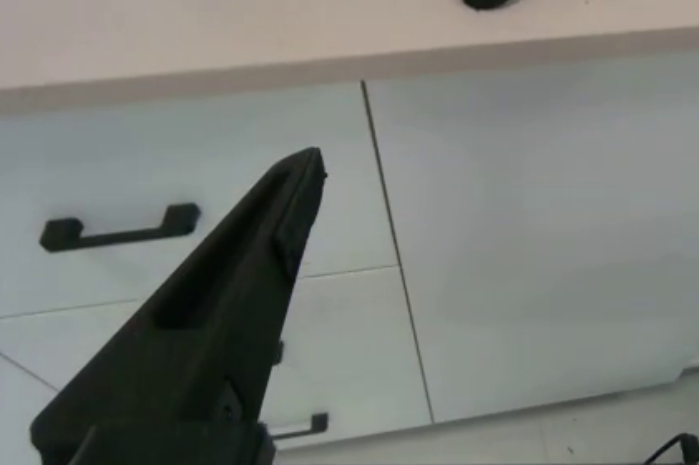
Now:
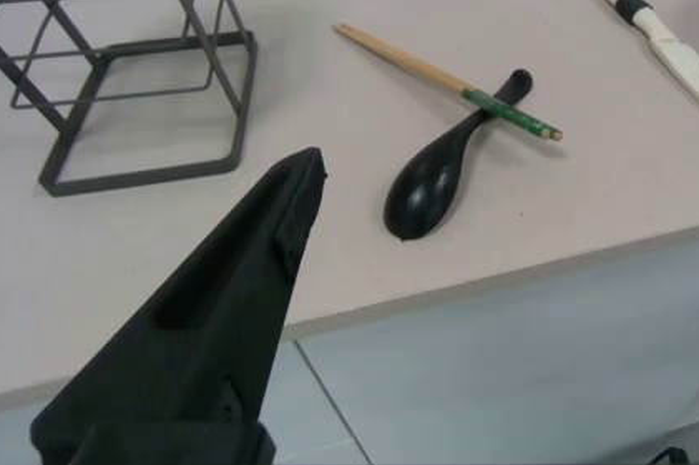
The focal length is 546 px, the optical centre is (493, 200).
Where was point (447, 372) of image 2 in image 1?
[497, 183]
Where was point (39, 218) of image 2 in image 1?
out of view
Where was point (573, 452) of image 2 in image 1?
[601, 352]
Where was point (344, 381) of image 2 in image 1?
[404, 164]
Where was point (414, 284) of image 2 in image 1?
[484, 37]
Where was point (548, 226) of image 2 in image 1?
[610, 10]
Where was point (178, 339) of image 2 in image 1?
on the gripper
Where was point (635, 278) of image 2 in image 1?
[686, 95]
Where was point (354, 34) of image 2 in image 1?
out of view
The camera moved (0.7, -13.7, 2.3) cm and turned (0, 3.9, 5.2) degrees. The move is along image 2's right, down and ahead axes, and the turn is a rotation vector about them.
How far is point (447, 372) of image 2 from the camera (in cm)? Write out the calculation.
In image 1: (497, 183)
Lens distortion: small
Without the rotation = (497, 183) rotated by (0, -3.9, -5.2) degrees = (458, 184)
Shift in y = 184 − 372 = -188 px
Pixels from centre = 184 − 200 = -16 px
Depth = (focal length × move down − pixels from centre × move ahead) ÷ shift = (546 × (-13.7) − (-16) × 2.3) ÷ (-188) = (-7480.2 − (-36.8)) ÷ (-188) = -7443.4 ÷ (-188) = 39.6 cm
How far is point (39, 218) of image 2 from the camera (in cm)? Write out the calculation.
In image 1: out of view, so can't triangulate
Depth by eye ≈ 32.5 cm
